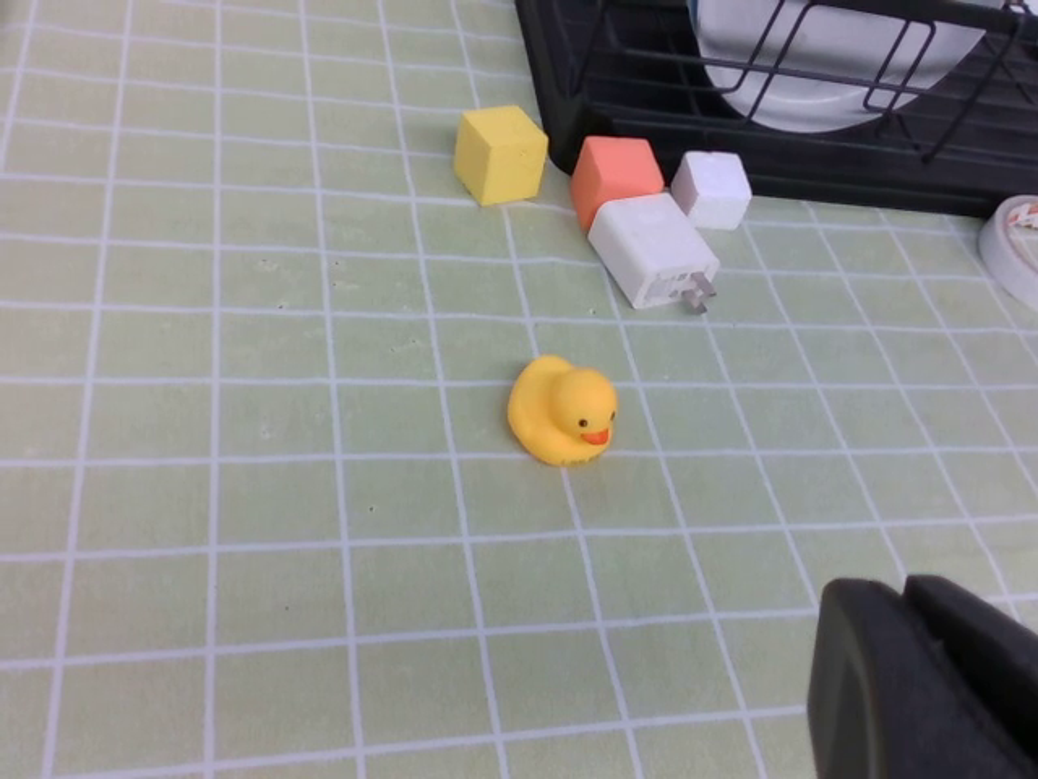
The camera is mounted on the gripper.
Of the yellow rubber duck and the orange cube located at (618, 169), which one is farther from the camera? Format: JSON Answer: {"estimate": "orange cube"}
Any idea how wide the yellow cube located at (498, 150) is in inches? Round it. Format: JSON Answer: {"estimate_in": 2}
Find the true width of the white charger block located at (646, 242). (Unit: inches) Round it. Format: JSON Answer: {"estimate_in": 2}
